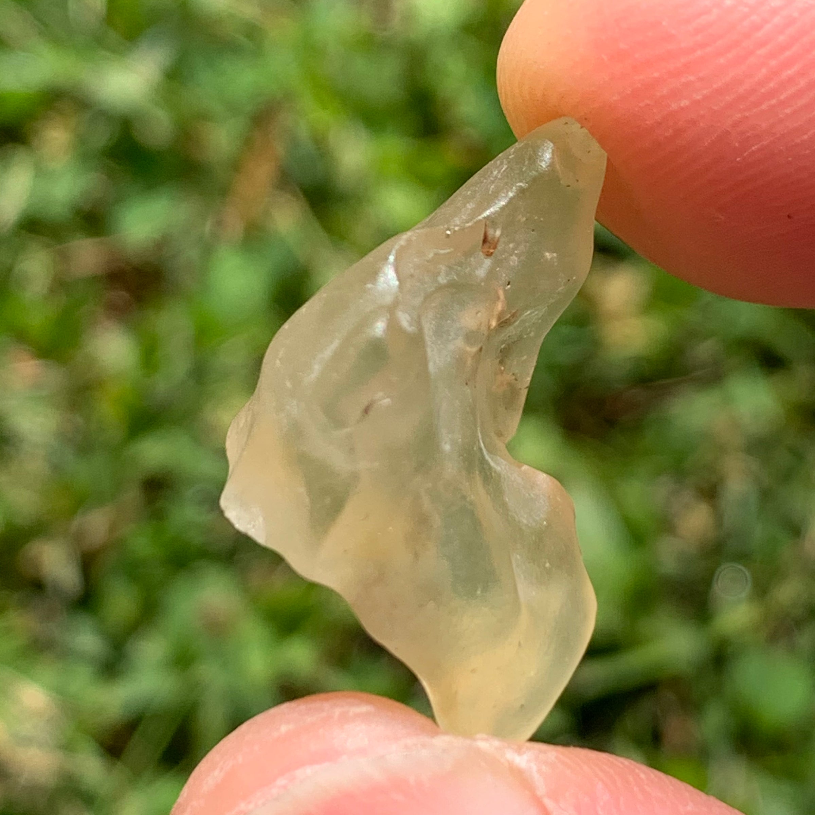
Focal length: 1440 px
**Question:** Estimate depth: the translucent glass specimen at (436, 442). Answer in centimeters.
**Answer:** approx. 7.1 cm

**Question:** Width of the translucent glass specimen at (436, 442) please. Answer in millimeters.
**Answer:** approx. 17 mm

